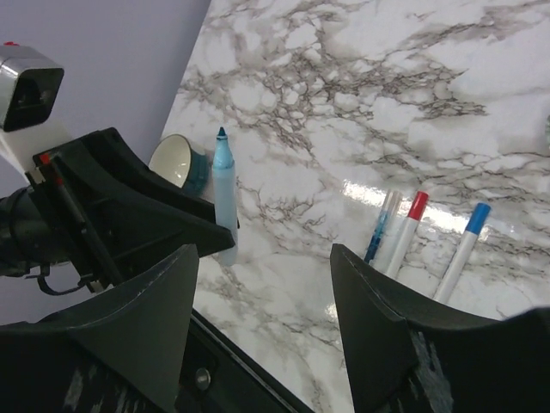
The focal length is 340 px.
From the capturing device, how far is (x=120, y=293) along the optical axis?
92 millimetres

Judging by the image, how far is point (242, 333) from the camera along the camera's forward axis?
0.47 metres

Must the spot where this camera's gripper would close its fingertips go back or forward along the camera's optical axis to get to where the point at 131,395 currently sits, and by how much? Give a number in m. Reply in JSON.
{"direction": "back", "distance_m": 0.069}

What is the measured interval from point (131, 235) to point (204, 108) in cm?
43.8

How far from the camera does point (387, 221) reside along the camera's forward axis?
381mm

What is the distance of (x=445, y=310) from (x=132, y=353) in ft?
0.24

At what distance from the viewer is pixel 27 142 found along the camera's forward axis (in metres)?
0.21

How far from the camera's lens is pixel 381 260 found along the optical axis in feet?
1.24

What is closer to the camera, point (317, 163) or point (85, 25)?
point (317, 163)

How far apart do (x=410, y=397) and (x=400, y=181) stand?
342 mm

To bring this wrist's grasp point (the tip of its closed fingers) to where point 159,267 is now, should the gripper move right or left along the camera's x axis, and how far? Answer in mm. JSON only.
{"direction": "left", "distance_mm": 34}

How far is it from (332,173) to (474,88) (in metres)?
0.18

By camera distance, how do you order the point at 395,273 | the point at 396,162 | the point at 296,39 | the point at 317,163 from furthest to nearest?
the point at 296,39
the point at 317,163
the point at 396,162
the point at 395,273

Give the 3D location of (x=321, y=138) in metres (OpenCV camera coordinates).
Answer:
(0.060, -0.094, 0.454)

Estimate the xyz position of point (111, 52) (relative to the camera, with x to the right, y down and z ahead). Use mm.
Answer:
(-297, -280, 598)

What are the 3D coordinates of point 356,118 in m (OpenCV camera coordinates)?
(0.101, -0.115, 0.429)

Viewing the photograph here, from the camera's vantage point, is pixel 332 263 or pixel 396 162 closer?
pixel 332 263

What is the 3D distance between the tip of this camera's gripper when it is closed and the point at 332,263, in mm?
30

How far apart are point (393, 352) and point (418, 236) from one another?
318 millimetres

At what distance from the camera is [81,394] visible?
6.2cm

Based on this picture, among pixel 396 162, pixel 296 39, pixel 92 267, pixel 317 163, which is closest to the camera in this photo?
pixel 92 267

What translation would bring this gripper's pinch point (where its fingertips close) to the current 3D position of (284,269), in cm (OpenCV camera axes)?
(1.6, 6.2, 30.2)

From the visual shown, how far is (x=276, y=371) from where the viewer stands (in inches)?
16.98

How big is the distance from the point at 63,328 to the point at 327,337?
14.63 inches

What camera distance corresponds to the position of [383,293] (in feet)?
0.29

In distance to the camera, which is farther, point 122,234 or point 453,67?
point 453,67

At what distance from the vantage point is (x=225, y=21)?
0.63 m
